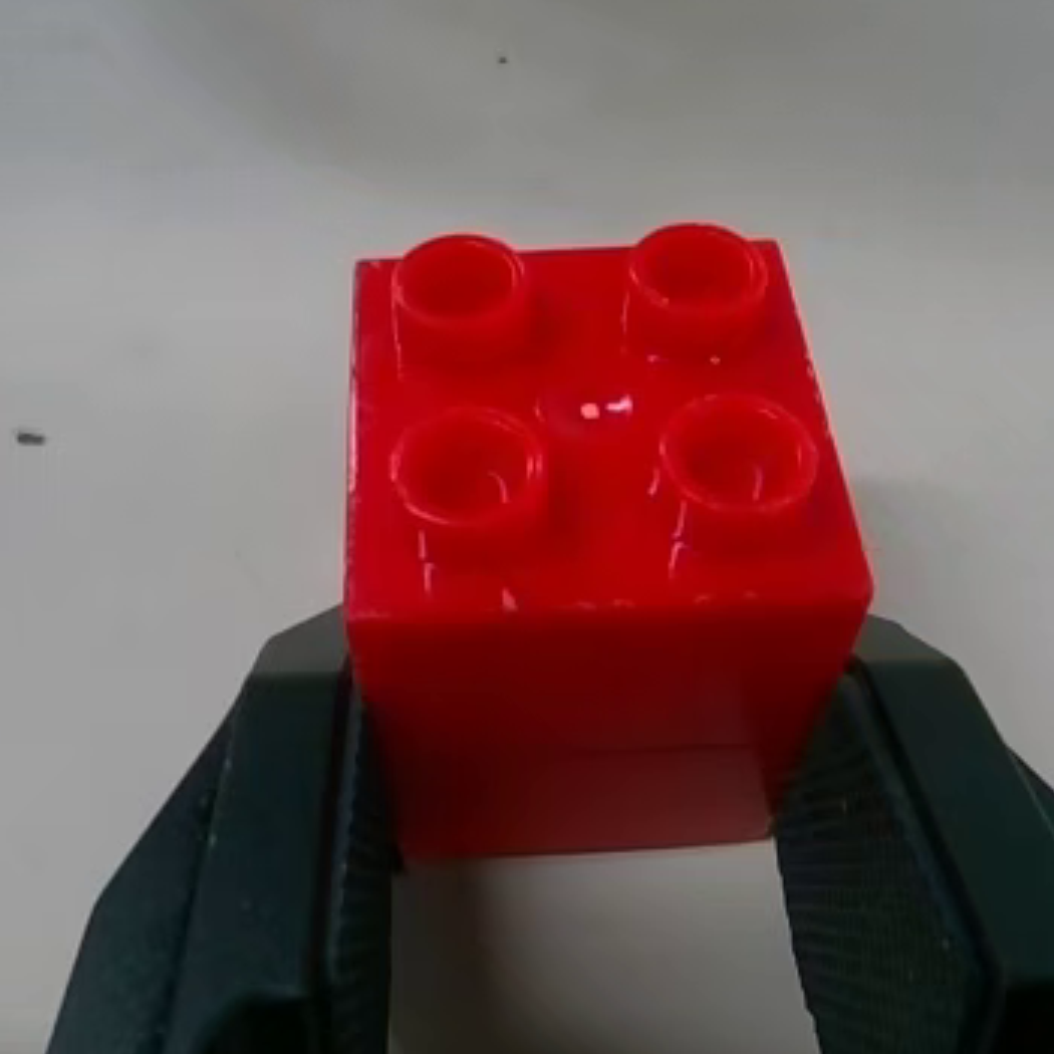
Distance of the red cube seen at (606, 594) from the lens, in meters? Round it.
Somewhere near 0.07 meters.
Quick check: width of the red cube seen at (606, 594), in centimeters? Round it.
3 centimeters wide.
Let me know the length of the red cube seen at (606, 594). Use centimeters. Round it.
It's 4 centimeters long.
